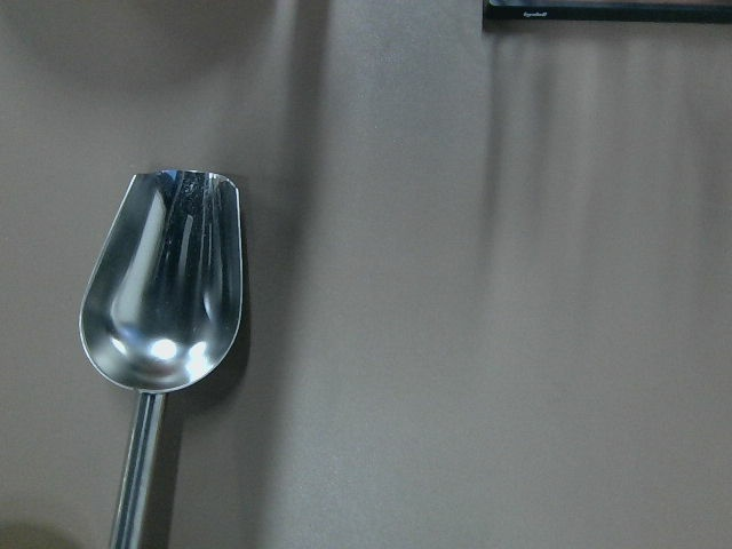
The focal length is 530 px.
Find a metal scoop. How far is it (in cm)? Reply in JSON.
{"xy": [161, 308], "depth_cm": 32.5}
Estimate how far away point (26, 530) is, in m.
0.351
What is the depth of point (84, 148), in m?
0.361
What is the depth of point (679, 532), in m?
0.352
